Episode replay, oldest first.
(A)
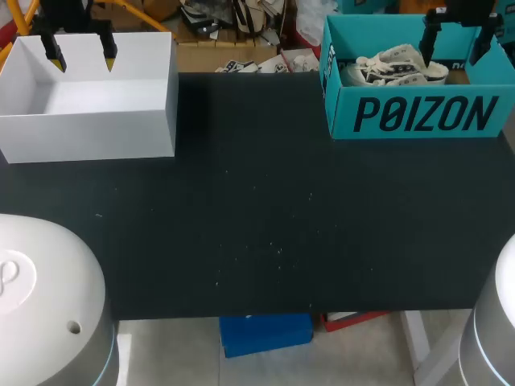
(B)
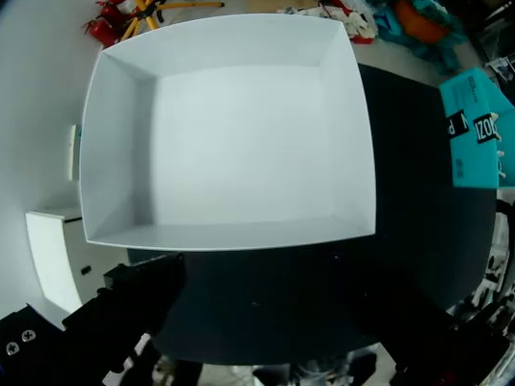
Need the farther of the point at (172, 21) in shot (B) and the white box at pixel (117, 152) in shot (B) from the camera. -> The point at (172, 21) in shot (B)
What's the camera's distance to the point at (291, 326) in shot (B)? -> 358 mm
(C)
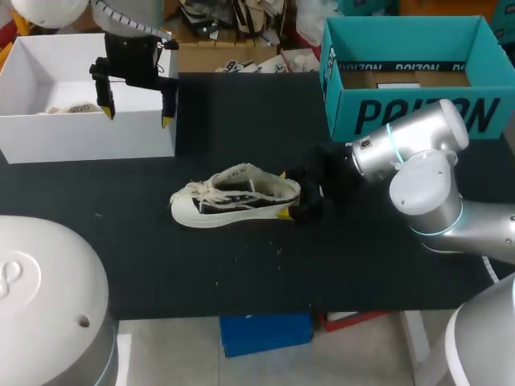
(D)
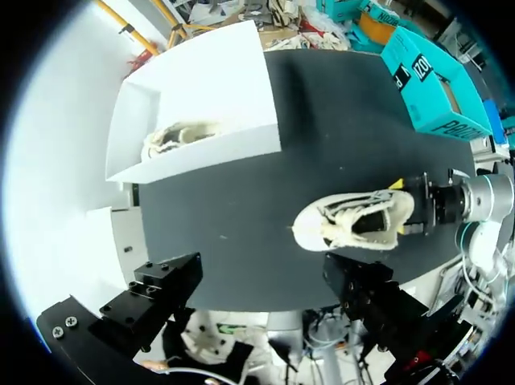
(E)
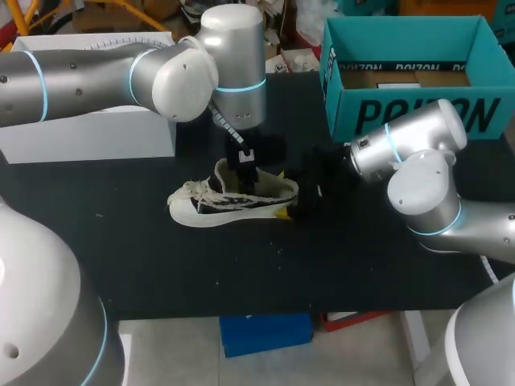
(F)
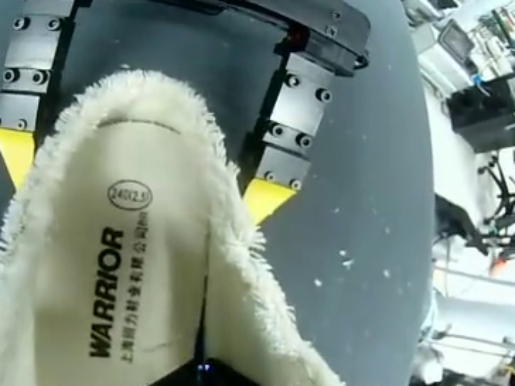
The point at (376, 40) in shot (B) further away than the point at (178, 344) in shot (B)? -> Yes
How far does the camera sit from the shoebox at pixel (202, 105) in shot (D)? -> 367 mm
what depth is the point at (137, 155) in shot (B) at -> 337 mm
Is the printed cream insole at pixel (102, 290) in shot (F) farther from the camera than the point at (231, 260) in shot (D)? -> No
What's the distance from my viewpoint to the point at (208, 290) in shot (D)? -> 367 mm
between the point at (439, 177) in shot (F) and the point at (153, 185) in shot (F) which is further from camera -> The point at (439, 177) in shot (F)
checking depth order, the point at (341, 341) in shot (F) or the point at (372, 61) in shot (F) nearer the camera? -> The point at (341, 341) in shot (F)
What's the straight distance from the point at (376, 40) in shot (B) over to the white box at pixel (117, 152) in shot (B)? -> 1834 mm
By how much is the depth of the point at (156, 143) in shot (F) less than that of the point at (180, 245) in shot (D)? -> 265 mm
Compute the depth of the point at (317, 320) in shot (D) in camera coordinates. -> 850 mm
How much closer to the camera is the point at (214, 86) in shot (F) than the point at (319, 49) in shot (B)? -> 112 mm
